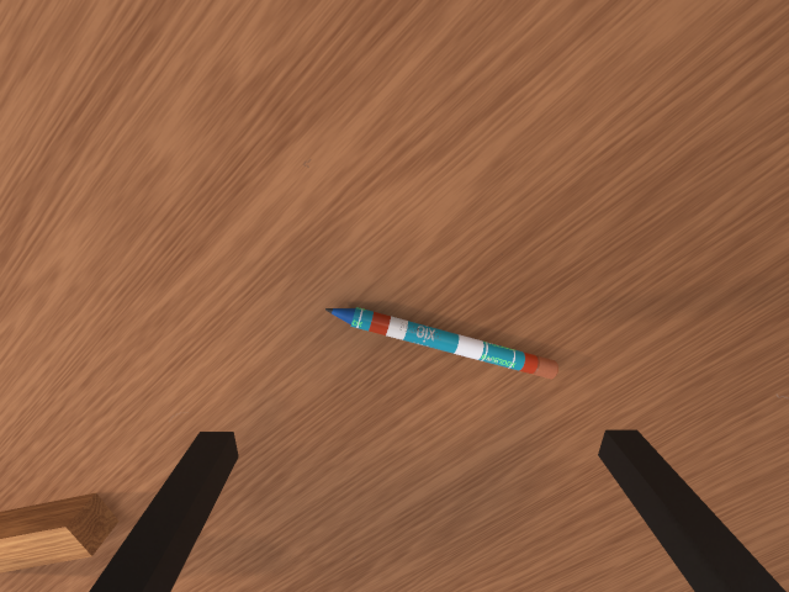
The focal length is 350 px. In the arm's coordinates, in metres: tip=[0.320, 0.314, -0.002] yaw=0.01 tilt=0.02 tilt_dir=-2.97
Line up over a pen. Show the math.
Pen: pixel (446, 341)
Where the gripper would land: (412, 342)
Offset right in the image: about 0.014 m
Offset up in the image: about 0.006 m
Image right, in the arm's axes = (cos(yaw), sin(yaw)) = (cos(0.01), sin(0.01)) = (1.000, 0.010)
Image up, in the arm's axes = (-sin(yaw), cos(yaw)) = (-0.010, 1.000)
Move = offset right * image right + offset up * image up = 0.014 * (1.000, 0.010) + 0.006 * (-0.010, 1.000) = (0.014, 0.006) m
New position = tip + move = (0.320, 0.314) + (0.014, 0.006) = (0.334, 0.320) m
Length of the move = sqrt(0.014^2 + 0.006^2) = 0.015 m
Already lined up (within 0.02 m)? 0.015 < 0.02, so yes
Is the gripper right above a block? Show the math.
Block: pixel (53, 532)
Where the gripper would land: (412, 342)
Offset right in the image: about -0.185 m
Offset up in the image: about -0.104 m
Image right, in the arm's axes = (cos(yaw), sin(yaw)) = (cos(0.01), sin(0.01)) = (1.000, 0.010)
Image up, in the arm's axes = (-sin(yaw), cos(yaw)) = (-0.010, 1.000)
Move = offset right * image right + offset up * image up = -0.185 * (1.000, 0.010) + (-0.104) * (-0.010, 1.000) = (-0.184, -0.106) m
New position = tip + move = (0.320, 0.314) + (-0.184, -0.106) = (0.136, 0.208) m
Length of the move = sqrt((-0.184)^2 + (-0.106)^2) = 0.212 m
Lined up (within 0.02 m)? 0.212 >= 0.02, so no
